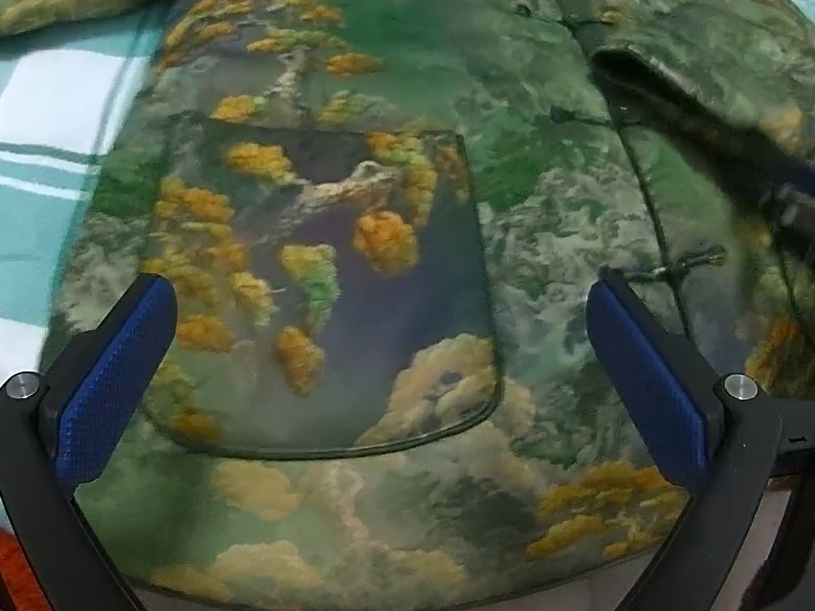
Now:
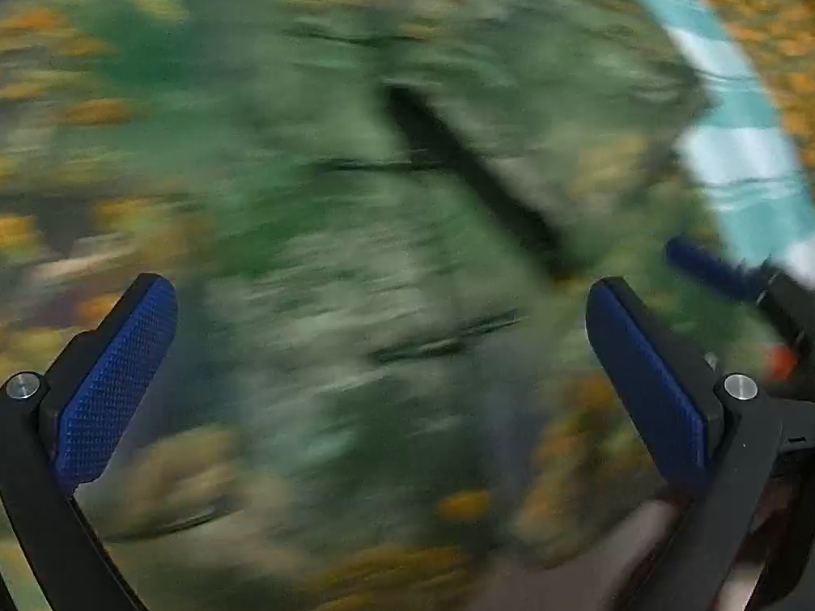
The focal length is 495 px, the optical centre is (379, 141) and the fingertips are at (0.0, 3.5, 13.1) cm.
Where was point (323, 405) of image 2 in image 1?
[572, 317]
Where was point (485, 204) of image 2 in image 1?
[683, 158]
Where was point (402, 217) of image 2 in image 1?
[623, 162]
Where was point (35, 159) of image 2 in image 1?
[282, 99]
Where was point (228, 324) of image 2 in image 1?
[489, 242]
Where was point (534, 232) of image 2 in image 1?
[728, 182]
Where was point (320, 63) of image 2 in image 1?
[533, 36]
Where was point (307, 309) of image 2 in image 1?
[557, 232]
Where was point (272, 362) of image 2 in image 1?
[526, 277]
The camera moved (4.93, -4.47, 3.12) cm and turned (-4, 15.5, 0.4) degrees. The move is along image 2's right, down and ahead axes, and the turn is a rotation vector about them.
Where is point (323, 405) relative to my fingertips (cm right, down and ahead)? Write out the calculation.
Same point in image 1: (572, 317)
Lens distortion: too large to triangulate
Estimated depth: about 17.8 cm
Right of the camera: about -2.3 cm
Down from the camera: about 10.6 cm
Offset = (right, down, depth) - fingertips = (-2.3, 10.6, 17.8) - (0.0, 3.5, 13.1) = (-2.3, 7.1, 4.7) cm
If I closed now, would that point be between the fingertips? no
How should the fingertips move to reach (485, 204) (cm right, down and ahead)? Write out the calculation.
Same point in image 1: (683, 158)
Lens distortion: noticeable, but triangulation still works here
Corrected for the turn = (683, 158) rotated by (4, -15.5, -0.4) degrees = (521, 122)
Parallax in y = 122 - 204 = -82 px
Pixels from centre = 122 - 141 = -19 px
Depth = (focal length * move down - pixels from centre * move ahead) / parallax = (495 * (-4.47) - (-19) * 3.12) / (-82) = (-2212.65 - (-59.28)) / (-82) = -2153.37 / (-82) = 26.3 cm
Right of the camera = (x - centre x) * depth / focal length = (485 - 379) * 26.3 / 495 = 5.6 cm
Down from the camera = (y - centre y) * depth / focal length = (204 - 141) * 26.3 / 495 = 3.3 cm
Offset = (right, down, depth) - fingertips = (5.6, 3.3, 26.3) - (0.0, 3.5, 13.1) = (5.6, -0.2, 13.2) cm
If I closed now, would that point be between the fingertips? no
